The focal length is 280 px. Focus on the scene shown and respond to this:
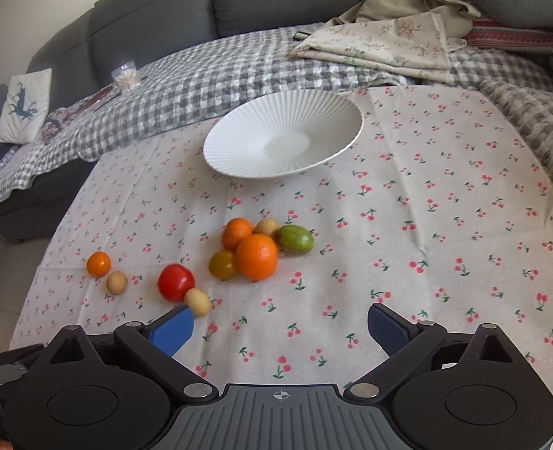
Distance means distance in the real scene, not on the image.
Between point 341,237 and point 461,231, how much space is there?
0.123 meters

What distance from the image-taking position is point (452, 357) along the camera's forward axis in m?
0.073

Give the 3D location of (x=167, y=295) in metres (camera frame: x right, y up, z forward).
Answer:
(-0.106, -0.068, 0.257)

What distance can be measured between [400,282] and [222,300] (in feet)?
0.534

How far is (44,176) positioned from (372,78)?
35.29 inches

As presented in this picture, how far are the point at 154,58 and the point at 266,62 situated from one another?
0.639 metres

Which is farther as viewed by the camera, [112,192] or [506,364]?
[112,192]

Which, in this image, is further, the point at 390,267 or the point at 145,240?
the point at 145,240

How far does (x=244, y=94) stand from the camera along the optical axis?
1.572 ft

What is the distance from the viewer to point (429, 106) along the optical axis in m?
0.368

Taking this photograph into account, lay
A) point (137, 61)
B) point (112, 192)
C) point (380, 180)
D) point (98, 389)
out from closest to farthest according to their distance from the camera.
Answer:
1. point (98, 389)
2. point (380, 180)
3. point (112, 192)
4. point (137, 61)

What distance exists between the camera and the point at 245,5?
0.728m

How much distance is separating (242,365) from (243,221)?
0.137 meters

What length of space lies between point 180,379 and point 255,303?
7.53 inches

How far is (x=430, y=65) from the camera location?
1.284ft

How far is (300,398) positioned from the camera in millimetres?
53

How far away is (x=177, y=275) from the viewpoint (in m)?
0.259

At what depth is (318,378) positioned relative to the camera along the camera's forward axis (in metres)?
0.193

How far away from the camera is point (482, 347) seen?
0.063m

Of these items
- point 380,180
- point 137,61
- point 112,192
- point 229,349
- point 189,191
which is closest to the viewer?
point 229,349

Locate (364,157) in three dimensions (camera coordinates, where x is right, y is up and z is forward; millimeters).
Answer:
(110, 85, 340)

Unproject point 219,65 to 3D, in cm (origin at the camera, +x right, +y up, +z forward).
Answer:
(-12.4, 34.7, 54.0)

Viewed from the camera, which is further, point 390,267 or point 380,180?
point 380,180
